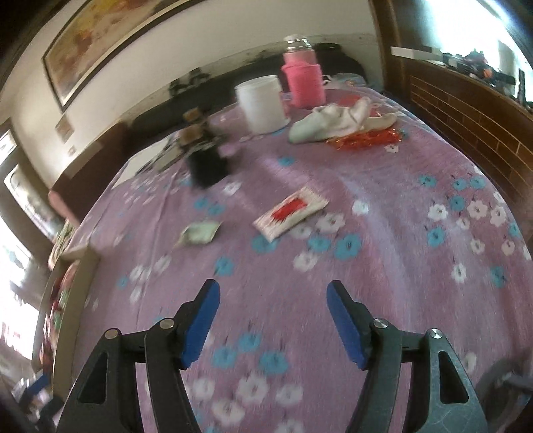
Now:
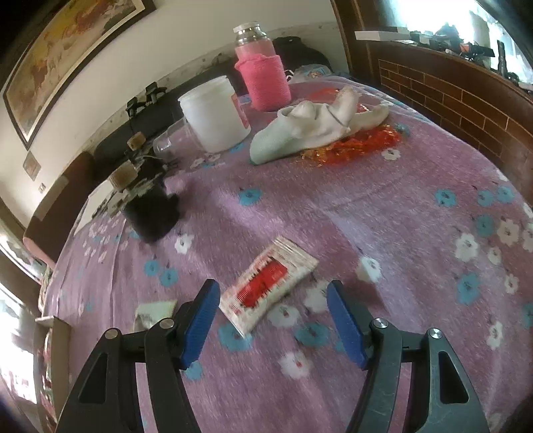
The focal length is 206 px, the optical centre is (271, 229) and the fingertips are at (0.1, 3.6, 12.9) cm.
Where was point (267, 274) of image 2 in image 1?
[293, 205]
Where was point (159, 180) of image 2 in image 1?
[218, 143]
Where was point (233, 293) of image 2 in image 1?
[268, 214]
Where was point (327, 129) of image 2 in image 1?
[347, 125]
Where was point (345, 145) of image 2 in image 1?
[358, 138]
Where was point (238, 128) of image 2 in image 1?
[280, 117]
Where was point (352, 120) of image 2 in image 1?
[366, 121]
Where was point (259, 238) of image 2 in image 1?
[290, 186]
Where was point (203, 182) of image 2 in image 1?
[251, 150]
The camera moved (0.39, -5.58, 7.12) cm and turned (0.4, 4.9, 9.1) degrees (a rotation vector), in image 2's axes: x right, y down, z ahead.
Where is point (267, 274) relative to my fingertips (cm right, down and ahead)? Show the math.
In image 1: (293, 205)
Lens distortion: small
With the camera's turn undone = (293, 205) rotated by (-0.4, -4.9, -9.1) degrees = (271, 205)
Parallax in y = 205 − 274 = -69 px
Pixels from centre = 205 − 229 = -24 px
Depth = (focal length × move down − pixels from centre × move ahead) ÷ parallax = (206 × (-5.58) − (-24) × 7.12) ÷ (-69) = (-1149.48 − (-170.88)) ÷ (-69) = -978.6 ÷ (-69) = 14.2 cm
Right of the camera = (x − centre x) × depth ÷ focal length = (267 − 271) × 14.2 ÷ 206 = -0.3 cm
Down from the camera = (y − centre y) × depth ÷ focal length = (274 − 229) × 14.2 ÷ 206 = 3.1 cm
From the fingertips = (right, down, depth) − fingertips = (-0.3, 3.1, 14.2) − (0.1, 3.6, 12.9) = (-0.4, -0.5, 1.3) cm
If I closed now, would that point be between the fingertips? maybe
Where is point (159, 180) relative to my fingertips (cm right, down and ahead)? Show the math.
In image 1: (218, 143)
Lens distortion: too large to triangulate
Depth ≈ 20.7 cm
Right of the camera ≈ -12.9 cm
Down from the camera ≈ -5.6 cm
From the fingertips = (right, down, depth) − fingertips = (-12.9, -5.6, 20.7) − (0.1, 3.6, 12.9) = (-13.0, -9.2, 7.8) cm
If I closed now, would that point be between the fingertips? no
